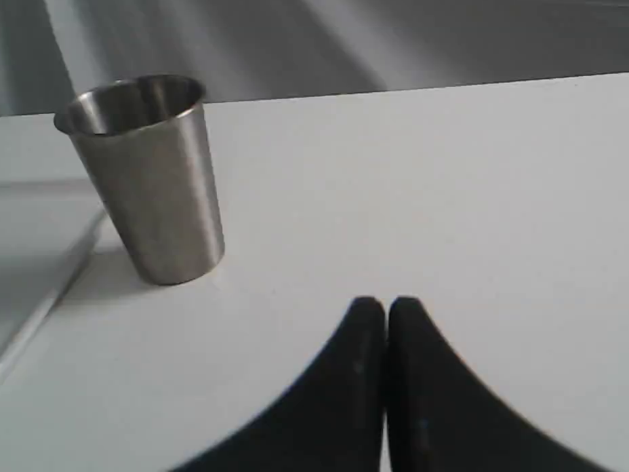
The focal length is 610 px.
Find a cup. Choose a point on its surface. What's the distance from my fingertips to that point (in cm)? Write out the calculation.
Where the fingertips would meet: pixel (392, 345), depth ≈ 12.1 cm
Cup: pixel (158, 218), depth ≈ 38.7 cm
Forward = object depth − fingertip depth = 38.7 − 12.1 = 26.6 cm
Right of the fingertips ≈ -14.4 cm
Down from the fingertips ≈ -2.3 cm
Total distance = √(forward² + right² + down²) = √(26.6² + (-14.4)² + (-2.3)²) = 30.3 cm
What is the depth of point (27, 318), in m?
0.39
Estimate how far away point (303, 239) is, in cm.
46.2
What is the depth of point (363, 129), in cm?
62.8
